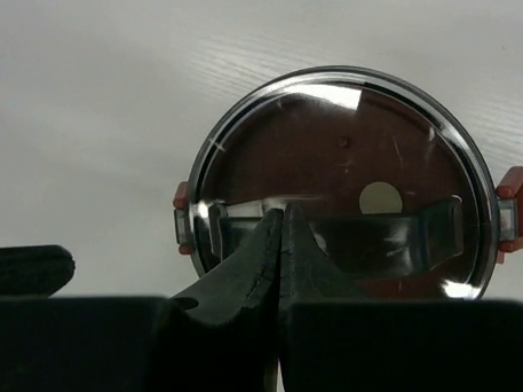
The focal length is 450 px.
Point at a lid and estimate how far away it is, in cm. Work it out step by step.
Location: (388, 180)
Edge pixels: (197, 159), (495, 200)
Span in pixels = sqrt((495 - 197)^2 + (200 - 159)^2) = 301 px
Real span: about 14.0 cm
Distance = focal length * real span / span in pixels = 450 * 14.0 / 301 = 20.9 cm
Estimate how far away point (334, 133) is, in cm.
21.6
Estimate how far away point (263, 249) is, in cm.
10.4
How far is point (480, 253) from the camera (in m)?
0.20
